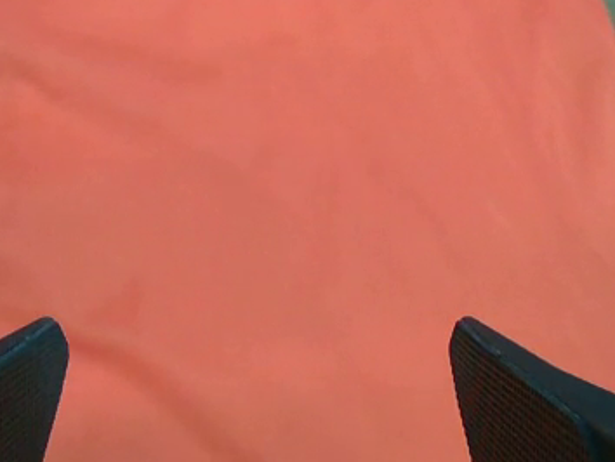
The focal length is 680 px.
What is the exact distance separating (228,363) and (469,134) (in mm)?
198

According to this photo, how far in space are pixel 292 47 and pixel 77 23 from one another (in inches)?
4.50

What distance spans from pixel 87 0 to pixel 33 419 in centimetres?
27.1

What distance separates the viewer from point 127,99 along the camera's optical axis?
0.340 meters

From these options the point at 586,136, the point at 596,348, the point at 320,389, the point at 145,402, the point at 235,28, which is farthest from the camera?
the point at 586,136

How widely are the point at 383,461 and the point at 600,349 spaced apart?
0.510 ft

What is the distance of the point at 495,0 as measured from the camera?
1.435 ft

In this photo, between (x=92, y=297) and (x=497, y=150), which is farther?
(x=497, y=150)

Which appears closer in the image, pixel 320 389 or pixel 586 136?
pixel 320 389

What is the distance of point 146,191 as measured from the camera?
1.091 ft

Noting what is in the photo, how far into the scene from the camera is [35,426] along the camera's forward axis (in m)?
0.129

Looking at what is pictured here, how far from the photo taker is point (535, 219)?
410 millimetres

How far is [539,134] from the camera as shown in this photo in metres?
0.426

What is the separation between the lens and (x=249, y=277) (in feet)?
1.120

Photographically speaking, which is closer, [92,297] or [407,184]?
[92,297]

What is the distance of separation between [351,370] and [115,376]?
4.67 inches

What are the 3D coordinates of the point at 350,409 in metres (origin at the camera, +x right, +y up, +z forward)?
(0.021, -0.091, 0.344)

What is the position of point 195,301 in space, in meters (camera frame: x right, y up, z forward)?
(-0.055, -0.034, 0.329)

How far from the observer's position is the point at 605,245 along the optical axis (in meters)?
0.424

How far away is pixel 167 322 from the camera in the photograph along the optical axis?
1.058 feet

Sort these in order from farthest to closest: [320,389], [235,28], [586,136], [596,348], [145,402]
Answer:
[586,136] → [596,348] → [235,28] → [320,389] → [145,402]

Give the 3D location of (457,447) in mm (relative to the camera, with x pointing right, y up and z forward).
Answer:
(80, -115, 360)

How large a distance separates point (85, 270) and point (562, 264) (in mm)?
273
